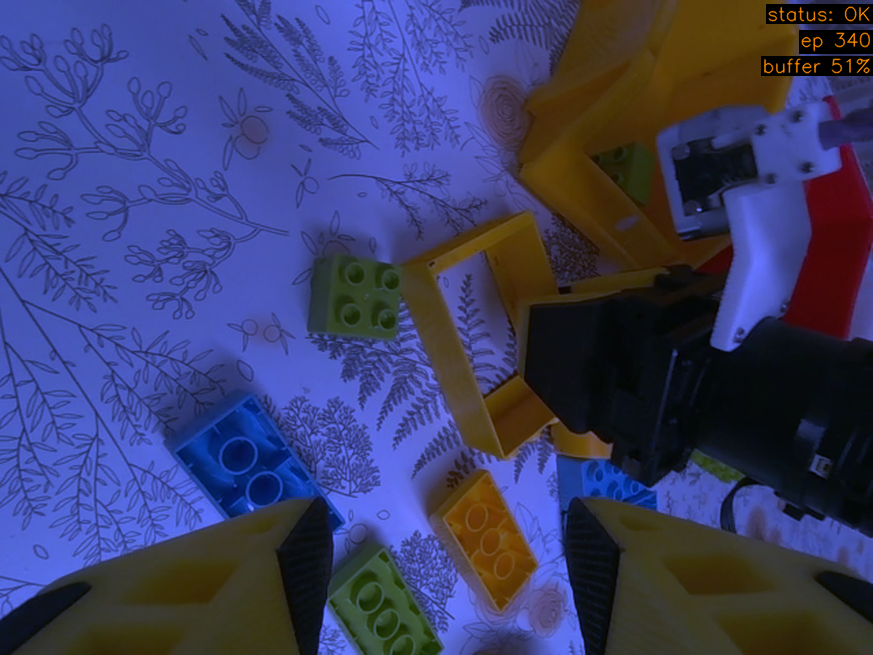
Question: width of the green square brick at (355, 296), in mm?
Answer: 37 mm

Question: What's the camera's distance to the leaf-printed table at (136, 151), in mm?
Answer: 183 mm

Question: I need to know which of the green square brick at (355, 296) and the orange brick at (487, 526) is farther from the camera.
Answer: The orange brick

